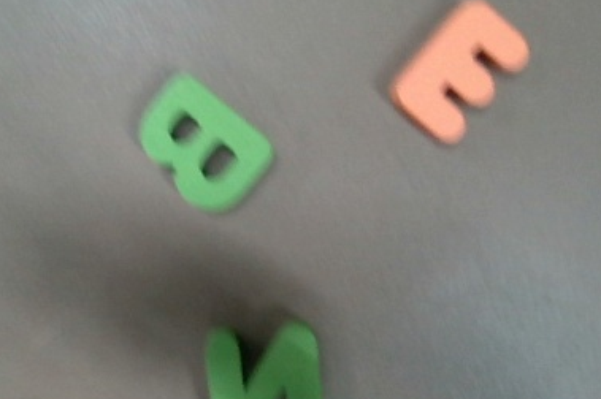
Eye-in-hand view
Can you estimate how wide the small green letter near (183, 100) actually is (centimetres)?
Approx. 2.2cm

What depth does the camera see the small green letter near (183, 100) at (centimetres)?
Approx. 15.3cm

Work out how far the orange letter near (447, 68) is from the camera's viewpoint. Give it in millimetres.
Approx. 154mm

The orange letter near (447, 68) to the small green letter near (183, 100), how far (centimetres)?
Approx. 6.7cm

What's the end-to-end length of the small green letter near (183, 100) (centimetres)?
Approx. 3.3cm

